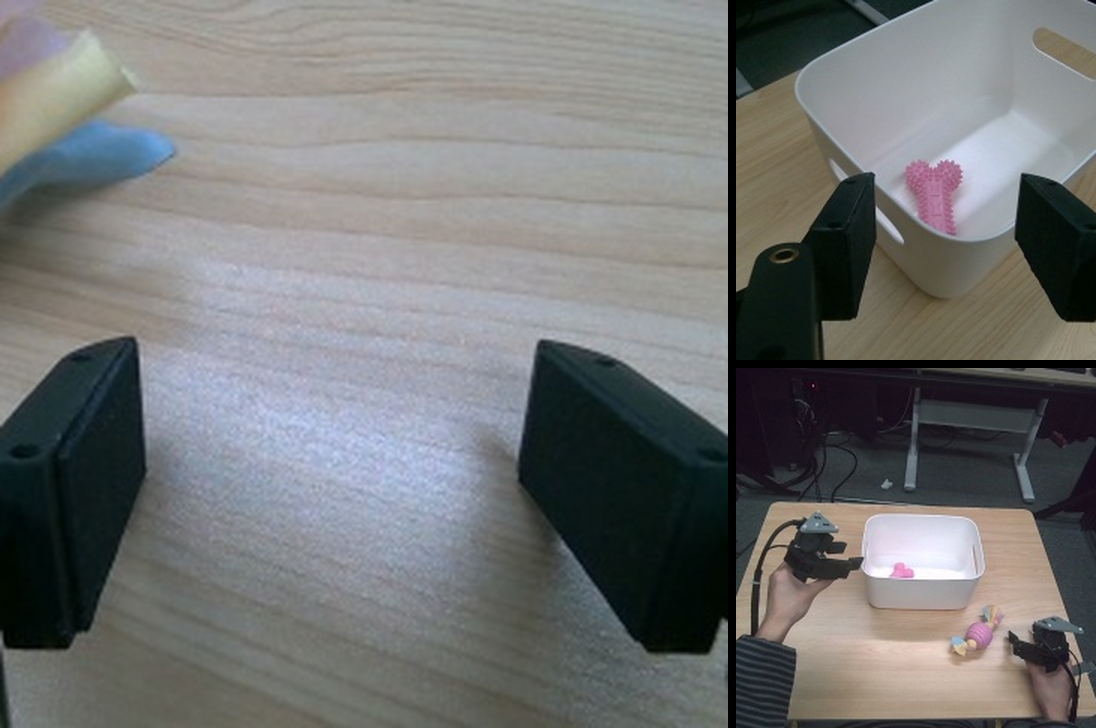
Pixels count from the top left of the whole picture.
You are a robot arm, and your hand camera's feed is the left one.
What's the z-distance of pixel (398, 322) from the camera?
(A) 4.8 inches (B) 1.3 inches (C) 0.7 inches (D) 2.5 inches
A

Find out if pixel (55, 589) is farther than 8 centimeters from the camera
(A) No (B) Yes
A

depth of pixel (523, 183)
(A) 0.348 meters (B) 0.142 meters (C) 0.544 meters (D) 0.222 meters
B

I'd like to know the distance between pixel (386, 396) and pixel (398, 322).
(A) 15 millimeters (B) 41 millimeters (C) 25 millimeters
A

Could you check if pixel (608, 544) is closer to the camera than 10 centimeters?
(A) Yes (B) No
A

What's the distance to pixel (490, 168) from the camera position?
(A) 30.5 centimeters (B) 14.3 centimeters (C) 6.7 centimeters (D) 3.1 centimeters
B

